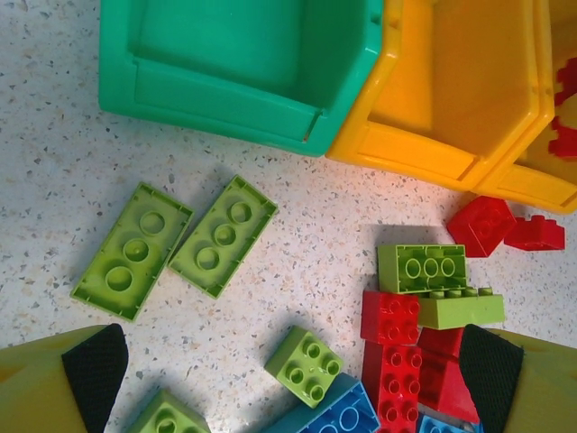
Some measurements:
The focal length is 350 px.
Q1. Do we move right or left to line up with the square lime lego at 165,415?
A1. left

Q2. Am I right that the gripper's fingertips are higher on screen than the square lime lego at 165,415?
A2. yes

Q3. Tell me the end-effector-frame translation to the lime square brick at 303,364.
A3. 0.6 cm to the right, then 9.1 cm down, then 7.0 cm forward

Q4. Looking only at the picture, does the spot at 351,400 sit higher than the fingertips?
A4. no

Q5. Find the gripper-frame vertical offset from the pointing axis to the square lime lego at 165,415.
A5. 8.6 cm down

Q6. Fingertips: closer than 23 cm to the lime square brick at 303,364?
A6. yes

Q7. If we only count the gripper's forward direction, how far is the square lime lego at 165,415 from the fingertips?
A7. 3.5 cm

